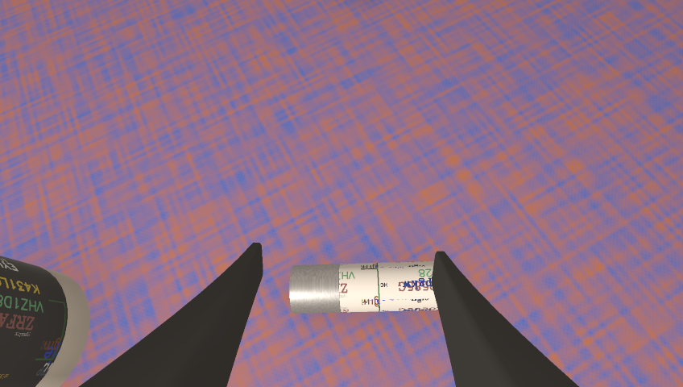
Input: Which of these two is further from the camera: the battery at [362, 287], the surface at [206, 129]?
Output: the surface at [206, 129]
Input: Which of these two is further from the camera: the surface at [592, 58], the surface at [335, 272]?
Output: the surface at [592, 58]
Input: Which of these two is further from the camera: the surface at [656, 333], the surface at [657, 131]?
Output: the surface at [657, 131]
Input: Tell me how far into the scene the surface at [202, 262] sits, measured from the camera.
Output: 19.3 cm
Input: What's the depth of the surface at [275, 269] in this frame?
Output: 18.9 cm
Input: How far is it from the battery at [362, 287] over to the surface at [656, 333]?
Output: 12.8 cm
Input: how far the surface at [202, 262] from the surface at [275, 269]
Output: 3.8 cm
